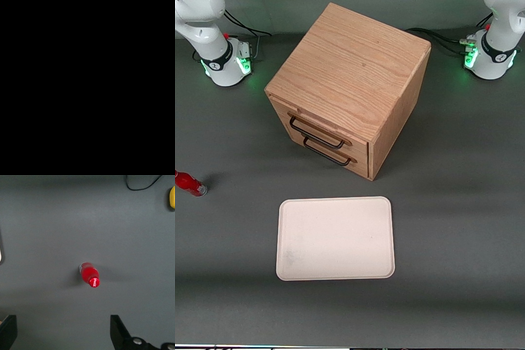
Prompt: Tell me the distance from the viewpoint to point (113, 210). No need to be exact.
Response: 588 mm

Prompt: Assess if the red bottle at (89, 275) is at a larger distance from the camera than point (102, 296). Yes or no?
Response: no

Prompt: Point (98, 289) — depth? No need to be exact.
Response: 628 mm

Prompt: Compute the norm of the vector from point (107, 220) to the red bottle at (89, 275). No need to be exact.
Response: 243 mm

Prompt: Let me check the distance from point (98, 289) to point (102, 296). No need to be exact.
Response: 33 mm

